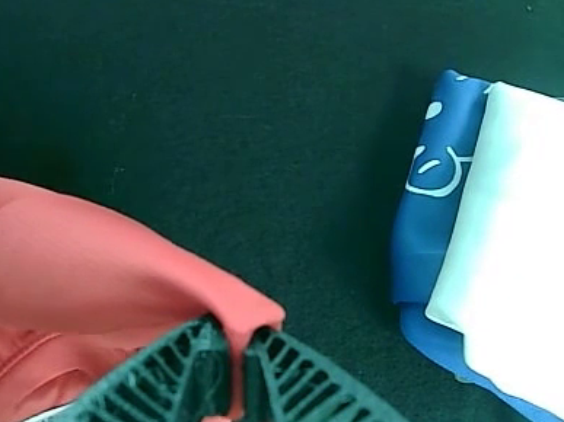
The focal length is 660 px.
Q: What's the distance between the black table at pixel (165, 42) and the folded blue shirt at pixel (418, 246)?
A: 167 millimeters
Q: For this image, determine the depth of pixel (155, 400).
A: 105 millimeters
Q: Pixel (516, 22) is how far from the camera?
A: 348 millimeters
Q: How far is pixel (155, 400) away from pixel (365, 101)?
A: 253 millimeters
